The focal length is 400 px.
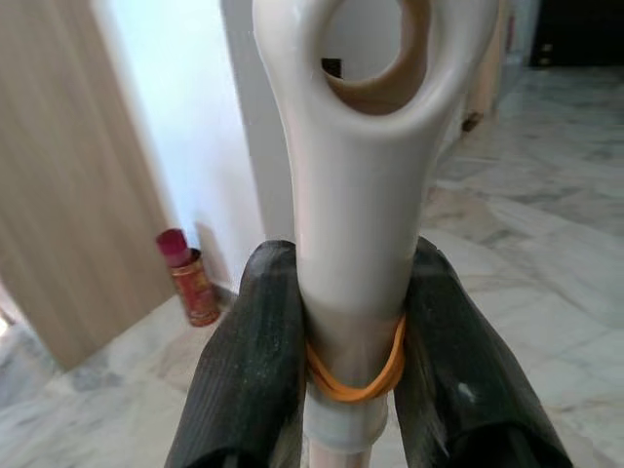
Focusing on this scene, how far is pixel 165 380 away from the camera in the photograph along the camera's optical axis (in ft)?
3.56

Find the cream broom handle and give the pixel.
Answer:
(363,195)

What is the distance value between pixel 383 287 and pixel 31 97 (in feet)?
3.71

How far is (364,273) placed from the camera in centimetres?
6.4

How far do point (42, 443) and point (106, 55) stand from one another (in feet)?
3.22

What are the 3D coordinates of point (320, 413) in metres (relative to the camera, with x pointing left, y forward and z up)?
(-0.001, 0.086, -0.039)

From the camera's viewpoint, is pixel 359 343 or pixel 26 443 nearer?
pixel 359 343

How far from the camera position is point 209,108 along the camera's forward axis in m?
0.93

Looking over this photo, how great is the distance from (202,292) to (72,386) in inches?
16.91

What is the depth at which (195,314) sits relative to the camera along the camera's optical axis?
4.015 feet

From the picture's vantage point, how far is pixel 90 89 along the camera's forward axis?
1.01 metres

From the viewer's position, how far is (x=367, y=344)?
0.07 m

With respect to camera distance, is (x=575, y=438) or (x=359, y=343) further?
(x=575, y=438)

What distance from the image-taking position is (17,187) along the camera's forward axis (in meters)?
0.93

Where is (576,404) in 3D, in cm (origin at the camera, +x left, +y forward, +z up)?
(-59.8, 91.8, -39.6)

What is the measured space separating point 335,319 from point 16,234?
1143 millimetres

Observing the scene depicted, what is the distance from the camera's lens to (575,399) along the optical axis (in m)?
0.93
